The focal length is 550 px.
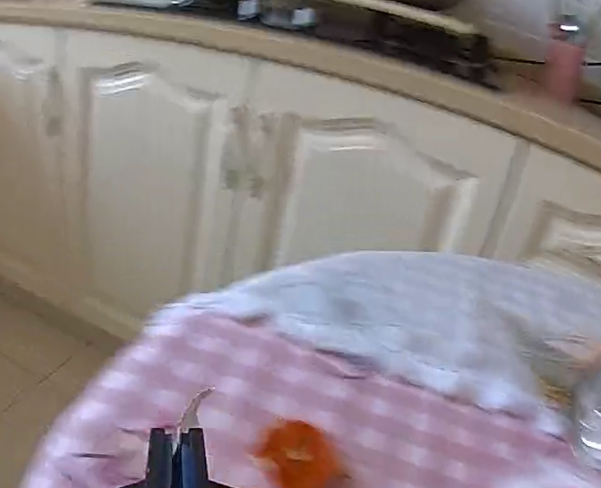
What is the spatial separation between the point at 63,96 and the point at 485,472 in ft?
3.263

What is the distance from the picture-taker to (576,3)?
3.436ft

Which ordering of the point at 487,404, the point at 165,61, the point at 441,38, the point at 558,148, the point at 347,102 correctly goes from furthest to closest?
the point at 441,38 > the point at 165,61 > the point at 347,102 > the point at 558,148 > the point at 487,404

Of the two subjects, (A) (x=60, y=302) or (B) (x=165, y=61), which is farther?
(A) (x=60, y=302)

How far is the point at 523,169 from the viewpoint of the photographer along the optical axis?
2.391 ft

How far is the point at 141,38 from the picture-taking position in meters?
0.868

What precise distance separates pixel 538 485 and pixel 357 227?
667 millimetres

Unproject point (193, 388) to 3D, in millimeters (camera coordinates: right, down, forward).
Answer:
(-50, 69, 254)

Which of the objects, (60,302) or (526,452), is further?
(60,302)

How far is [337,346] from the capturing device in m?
0.303

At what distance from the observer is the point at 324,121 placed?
817 millimetres

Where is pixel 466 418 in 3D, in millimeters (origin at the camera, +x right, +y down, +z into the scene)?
(92, 89, 276)

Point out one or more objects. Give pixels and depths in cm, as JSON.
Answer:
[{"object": "checked wrapper", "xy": [195, 412], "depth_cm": 24.0}]

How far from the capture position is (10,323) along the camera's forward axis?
125.4 cm

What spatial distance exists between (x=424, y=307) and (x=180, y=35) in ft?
2.181

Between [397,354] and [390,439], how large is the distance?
0.065 meters

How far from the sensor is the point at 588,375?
220 millimetres

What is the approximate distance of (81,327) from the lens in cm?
125.1
